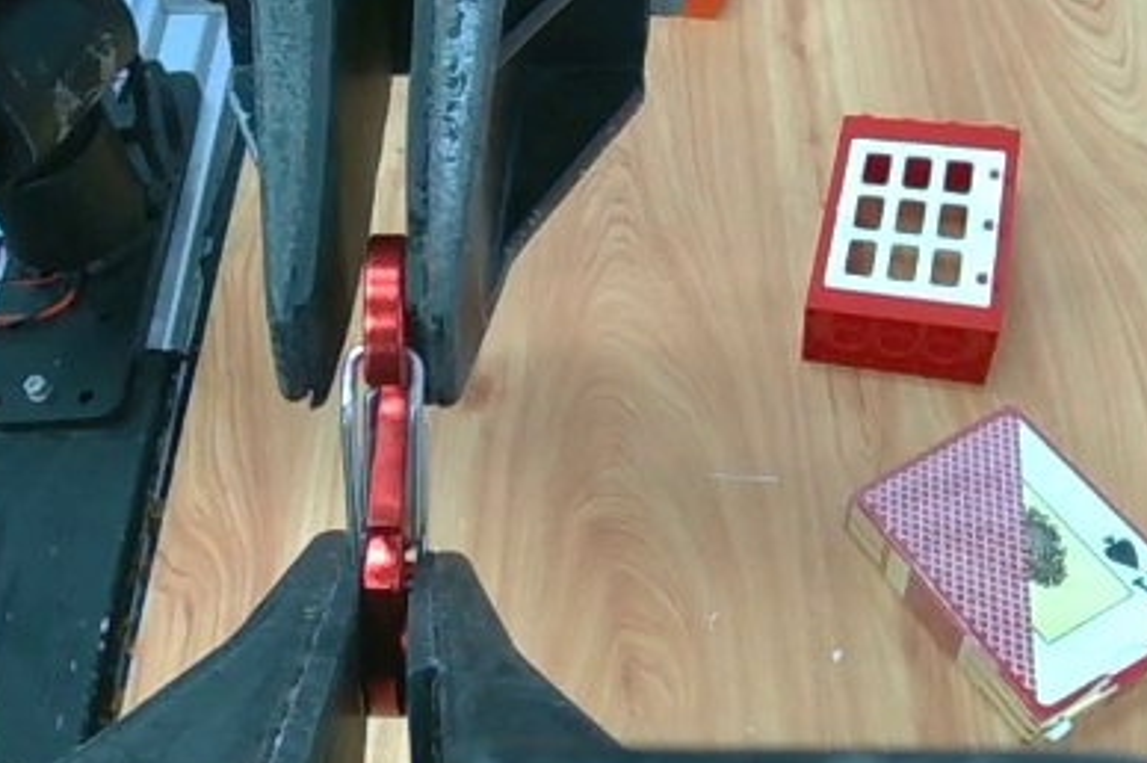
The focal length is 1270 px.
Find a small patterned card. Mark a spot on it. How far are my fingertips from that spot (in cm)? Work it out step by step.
Where the fingertips would meet: at (391, 570), depth ≈ 14.9 cm
Small patterned card: at (1033, 578), depth ≈ 38.0 cm
Ahead = object depth − fingertip depth = 38.0 − 14.9 = 23.1 cm
Right of the fingertips ≈ 18.4 cm
Down from the fingertips ≈ 3.1 cm
Straight-line distance = √(ahead² + right² + down²) = √(23.1² + 18.4² + 3.1²) = 29.7 cm
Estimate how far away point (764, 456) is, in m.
0.444
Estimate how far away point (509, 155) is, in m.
0.160
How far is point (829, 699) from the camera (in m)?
0.391
